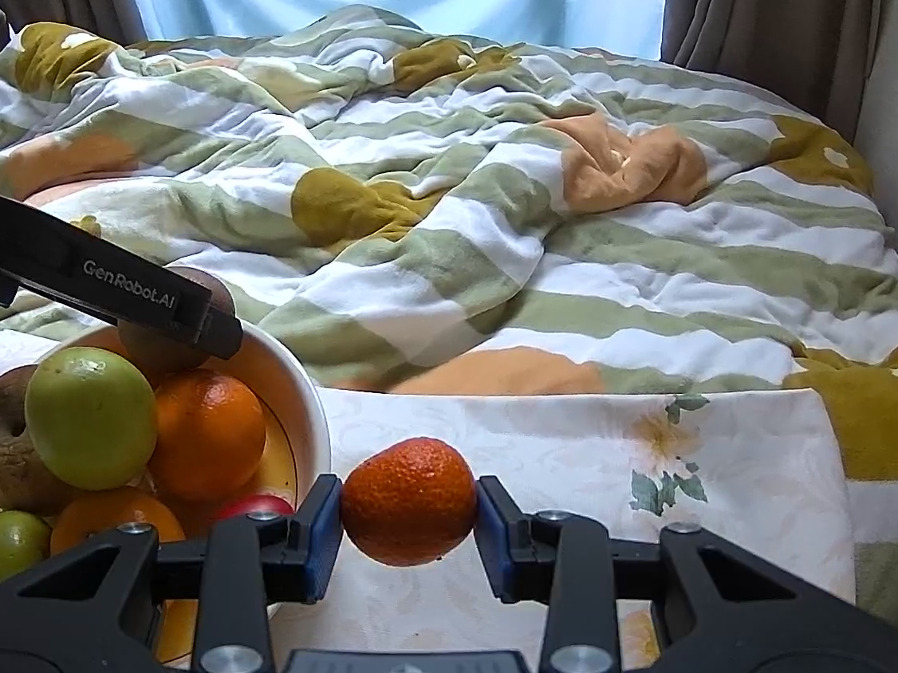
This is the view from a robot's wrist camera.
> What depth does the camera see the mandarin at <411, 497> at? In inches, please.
About 4.8 in
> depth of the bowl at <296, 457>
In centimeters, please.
About 24.9 cm
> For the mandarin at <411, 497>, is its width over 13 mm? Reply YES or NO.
YES
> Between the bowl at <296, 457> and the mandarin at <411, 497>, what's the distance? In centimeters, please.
About 13.6 cm
